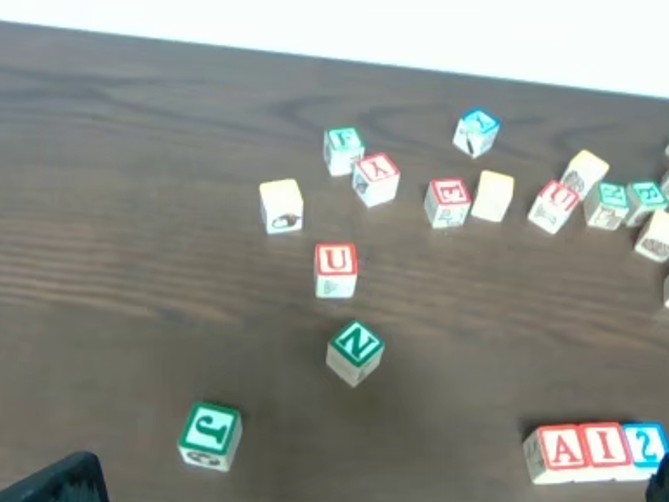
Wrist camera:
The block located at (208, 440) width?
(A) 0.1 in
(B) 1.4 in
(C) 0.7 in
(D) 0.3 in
(B) 1.4 in
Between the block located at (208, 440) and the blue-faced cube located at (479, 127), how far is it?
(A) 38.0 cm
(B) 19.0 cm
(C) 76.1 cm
(A) 38.0 cm
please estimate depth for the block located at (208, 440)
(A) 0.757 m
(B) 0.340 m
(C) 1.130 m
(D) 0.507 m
(B) 0.340 m
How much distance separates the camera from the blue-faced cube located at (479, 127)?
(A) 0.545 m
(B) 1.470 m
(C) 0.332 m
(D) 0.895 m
(A) 0.545 m
